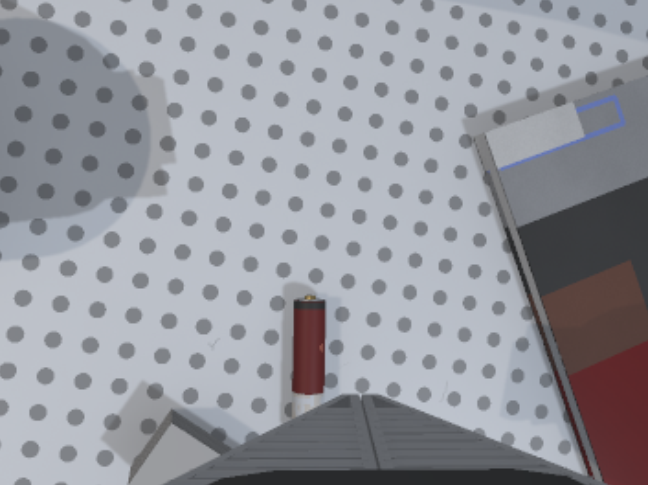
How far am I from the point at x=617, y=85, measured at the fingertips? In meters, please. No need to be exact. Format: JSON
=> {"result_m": 0.18}
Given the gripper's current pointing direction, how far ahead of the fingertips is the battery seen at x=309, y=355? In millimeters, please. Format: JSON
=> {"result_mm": 76}
